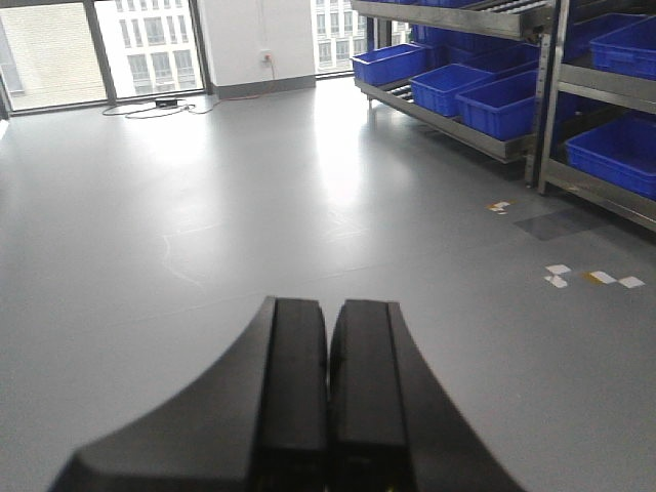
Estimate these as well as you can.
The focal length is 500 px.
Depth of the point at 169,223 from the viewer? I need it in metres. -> 2.211 metres
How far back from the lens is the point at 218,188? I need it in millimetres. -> 2536 millimetres
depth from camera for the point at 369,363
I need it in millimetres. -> 100 millimetres
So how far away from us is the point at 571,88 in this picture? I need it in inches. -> 76.9 inches
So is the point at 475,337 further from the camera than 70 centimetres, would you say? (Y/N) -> Y
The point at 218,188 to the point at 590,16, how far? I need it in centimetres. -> 176.8 centimetres
